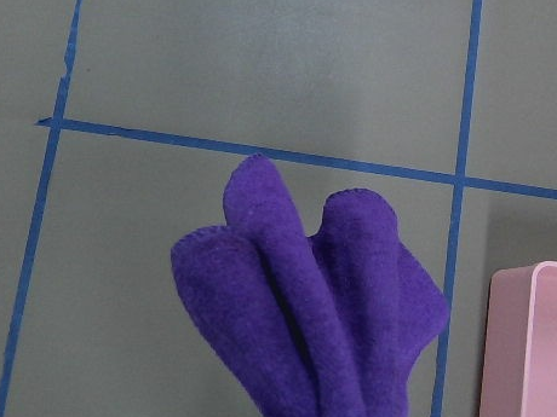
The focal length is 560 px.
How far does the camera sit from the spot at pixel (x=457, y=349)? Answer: Approximately 546 millimeters.
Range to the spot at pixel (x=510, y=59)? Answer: I'd say 575 millimeters.
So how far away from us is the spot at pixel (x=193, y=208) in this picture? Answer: 550 millimeters or so.
